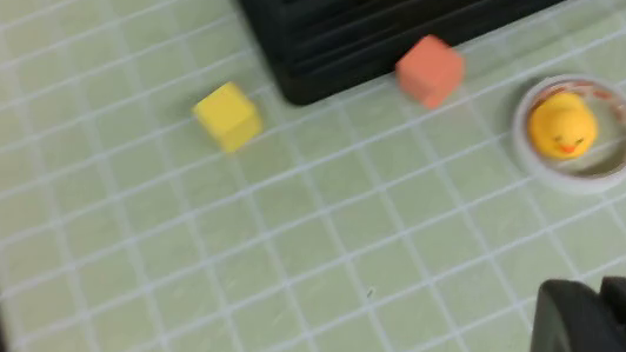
Prompt: In terms of actual physical length, which is longer, the tape roll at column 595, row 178 or the yellow cube at column 227, row 113?
Response: tape roll

Prompt: in this photo, which way does the yellow cube at column 227, row 113 have to slide to end up at the tape roll: right or left?
Response: right

Prompt: Toward the tape roll, does the yellow cube at column 227, row 113 need to move up or down in the image?
Response: down

